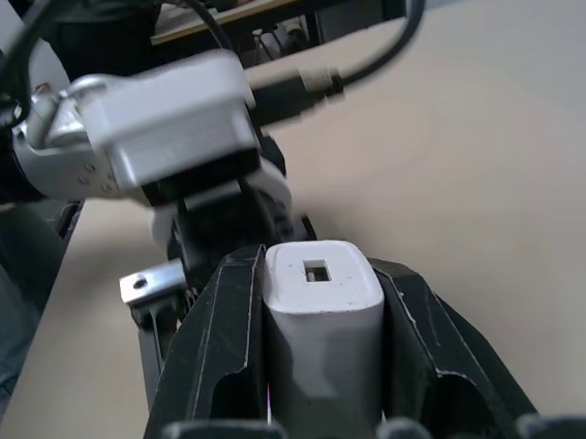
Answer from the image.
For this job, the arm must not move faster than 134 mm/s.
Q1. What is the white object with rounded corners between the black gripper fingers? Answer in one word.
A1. Charger

Q2. In the actual world, the white charger at column 320, row 315 is how far from point column 65, row 135 in millimeters?
A2. The straight-line distance between the white charger at column 320, row 315 and point column 65, row 135 is 200 mm.

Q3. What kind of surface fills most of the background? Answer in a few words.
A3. A plain beige tabletop

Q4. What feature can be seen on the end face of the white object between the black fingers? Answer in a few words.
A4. A small rectangular slot

Q5. Does the camera see the white charger at column 320, row 315 from a shorter distance than point column 65, row 135? True or false?
A5. true

Q6. Please verify whether the lens is less than 26 mm from point column 188, row 337. True or false?
A6. false

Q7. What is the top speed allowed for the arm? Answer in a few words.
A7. 134 mm/s

